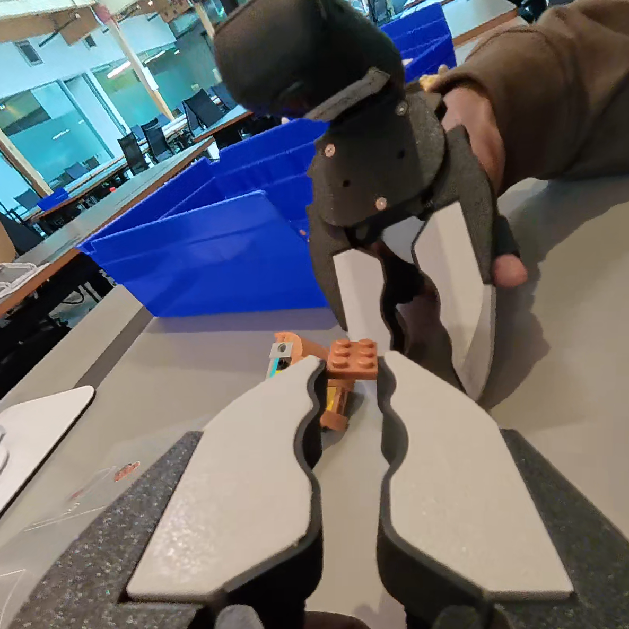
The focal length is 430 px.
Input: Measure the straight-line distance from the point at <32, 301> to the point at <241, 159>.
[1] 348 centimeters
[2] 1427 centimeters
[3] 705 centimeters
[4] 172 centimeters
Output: 4
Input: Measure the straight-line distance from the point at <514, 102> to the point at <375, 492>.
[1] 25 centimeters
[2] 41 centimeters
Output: 1
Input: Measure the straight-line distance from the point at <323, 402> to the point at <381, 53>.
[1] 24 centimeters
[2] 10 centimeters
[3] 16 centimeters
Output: 3
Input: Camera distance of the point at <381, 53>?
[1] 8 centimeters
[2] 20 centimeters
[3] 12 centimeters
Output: 2
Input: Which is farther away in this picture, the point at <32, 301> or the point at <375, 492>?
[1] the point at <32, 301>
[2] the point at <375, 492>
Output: 1
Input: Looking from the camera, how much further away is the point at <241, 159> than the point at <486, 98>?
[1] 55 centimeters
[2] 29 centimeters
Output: 2
